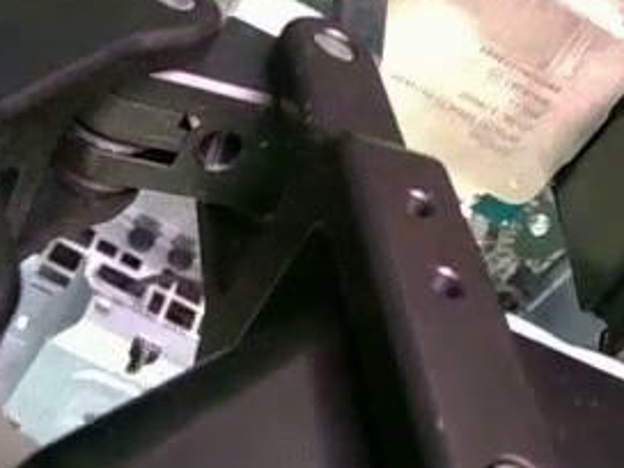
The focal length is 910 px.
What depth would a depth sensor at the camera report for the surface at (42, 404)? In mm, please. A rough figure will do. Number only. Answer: 286
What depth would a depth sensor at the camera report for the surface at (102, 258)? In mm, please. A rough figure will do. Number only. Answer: 353
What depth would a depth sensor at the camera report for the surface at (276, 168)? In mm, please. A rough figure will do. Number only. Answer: 109
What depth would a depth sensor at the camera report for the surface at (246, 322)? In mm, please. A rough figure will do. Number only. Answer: 99
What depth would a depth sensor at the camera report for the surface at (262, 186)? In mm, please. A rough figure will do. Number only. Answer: 110
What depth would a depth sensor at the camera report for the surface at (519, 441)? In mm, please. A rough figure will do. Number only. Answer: 67
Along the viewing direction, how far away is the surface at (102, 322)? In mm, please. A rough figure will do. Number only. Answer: 264
